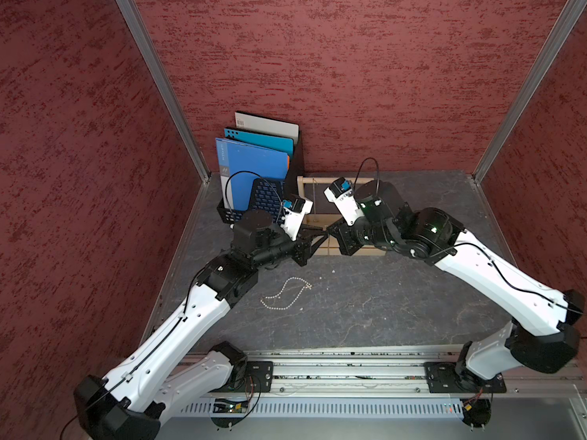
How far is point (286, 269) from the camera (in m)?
0.94
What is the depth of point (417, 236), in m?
0.44
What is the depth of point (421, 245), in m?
0.44
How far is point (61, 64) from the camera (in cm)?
59.4
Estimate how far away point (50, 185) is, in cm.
57.5
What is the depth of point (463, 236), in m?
0.45
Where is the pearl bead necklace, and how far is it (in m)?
(309, 286), 0.913 m
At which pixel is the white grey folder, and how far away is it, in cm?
(245, 122), 101.3 cm
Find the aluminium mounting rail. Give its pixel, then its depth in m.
(525, 378), 0.770 m
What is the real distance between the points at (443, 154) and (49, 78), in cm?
121.2
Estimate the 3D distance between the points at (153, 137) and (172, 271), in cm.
45.6
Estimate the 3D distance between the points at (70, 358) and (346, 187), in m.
0.71
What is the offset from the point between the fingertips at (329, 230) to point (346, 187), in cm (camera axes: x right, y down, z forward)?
3.3, -9.4, -11.0
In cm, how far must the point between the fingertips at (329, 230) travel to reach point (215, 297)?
28.1
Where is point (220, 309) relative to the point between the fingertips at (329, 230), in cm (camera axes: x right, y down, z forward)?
-18.4, 11.5, -18.2
